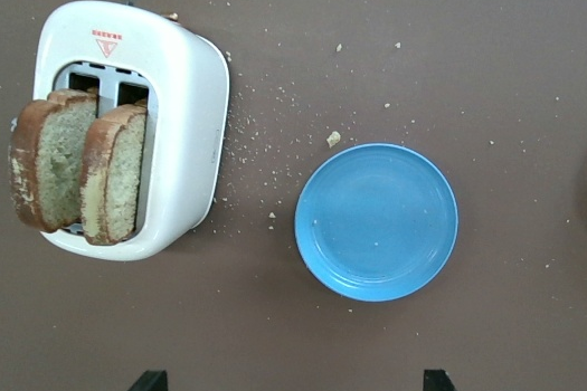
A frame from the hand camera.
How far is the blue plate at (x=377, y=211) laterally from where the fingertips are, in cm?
right 8cm
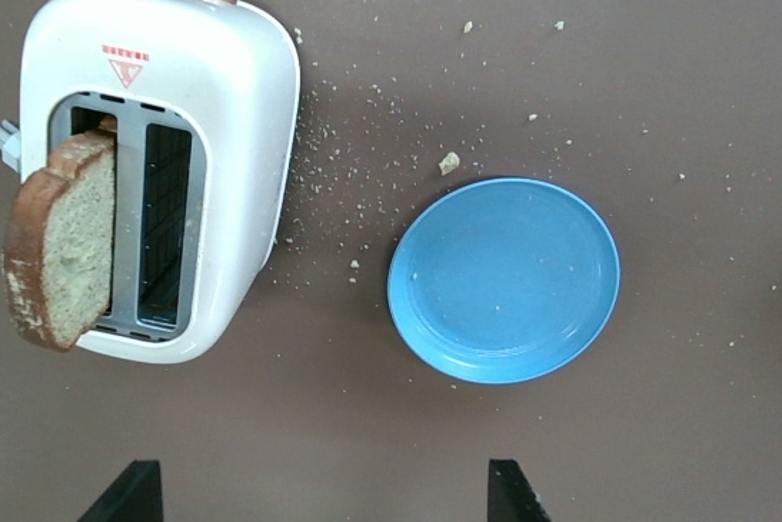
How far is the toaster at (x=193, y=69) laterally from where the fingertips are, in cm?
left 8cm
